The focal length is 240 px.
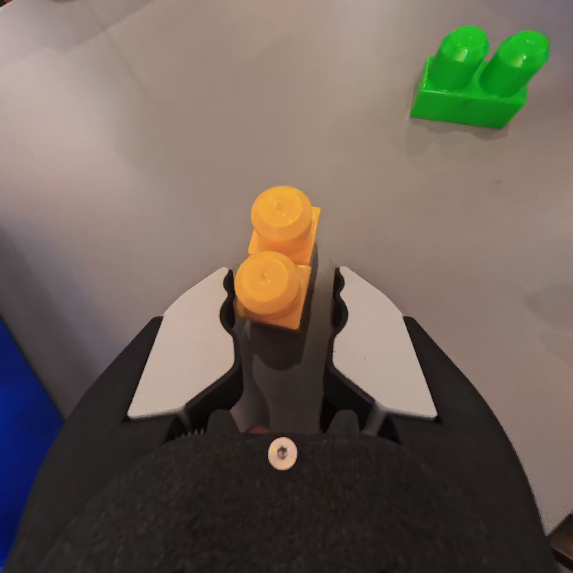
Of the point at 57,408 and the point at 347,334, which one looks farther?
the point at 57,408

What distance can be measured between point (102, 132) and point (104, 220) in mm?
80

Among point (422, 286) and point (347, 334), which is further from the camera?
point (422, 286)

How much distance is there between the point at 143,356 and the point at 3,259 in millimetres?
191

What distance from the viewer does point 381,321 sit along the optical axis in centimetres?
8.8

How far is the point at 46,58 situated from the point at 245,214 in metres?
0.252

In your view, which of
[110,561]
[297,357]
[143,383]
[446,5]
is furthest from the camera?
[446,5]

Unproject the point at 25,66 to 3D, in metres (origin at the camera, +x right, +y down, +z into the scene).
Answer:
(-0.237, -0.200, 0.218)

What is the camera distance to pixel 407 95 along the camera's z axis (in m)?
0.182

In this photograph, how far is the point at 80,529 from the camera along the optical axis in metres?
0.040

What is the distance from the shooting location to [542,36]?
0.444 feet

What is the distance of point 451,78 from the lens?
150mm

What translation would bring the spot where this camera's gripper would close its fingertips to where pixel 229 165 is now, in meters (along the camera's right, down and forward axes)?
(-0.041, -0.080, 0.035)

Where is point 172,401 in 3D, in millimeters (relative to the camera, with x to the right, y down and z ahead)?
(-30, 30, 62)

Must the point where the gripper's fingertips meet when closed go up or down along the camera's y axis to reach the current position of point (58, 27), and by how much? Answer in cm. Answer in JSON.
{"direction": "up", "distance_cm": 23.6}

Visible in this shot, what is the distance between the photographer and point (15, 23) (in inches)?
9.19

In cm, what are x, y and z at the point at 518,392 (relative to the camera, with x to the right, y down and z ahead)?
(12.5, 5.7, 13.0)

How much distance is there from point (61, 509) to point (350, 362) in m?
0.070

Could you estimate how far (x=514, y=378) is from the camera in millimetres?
132

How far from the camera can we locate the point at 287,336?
5.76 inches

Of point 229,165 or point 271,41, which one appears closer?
point 229,165

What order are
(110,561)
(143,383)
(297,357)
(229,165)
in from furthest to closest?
1. (229,165)
2. (297,357)
3. (143,383)
4. (110,561)

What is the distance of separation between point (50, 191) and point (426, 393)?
0.879 feet

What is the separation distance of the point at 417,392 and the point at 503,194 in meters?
0.167

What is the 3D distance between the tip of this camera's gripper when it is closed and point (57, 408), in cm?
16.1

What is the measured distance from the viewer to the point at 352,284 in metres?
0.110

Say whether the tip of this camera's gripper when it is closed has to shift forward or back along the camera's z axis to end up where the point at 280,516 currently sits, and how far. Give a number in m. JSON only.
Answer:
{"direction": "back", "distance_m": 0.102}
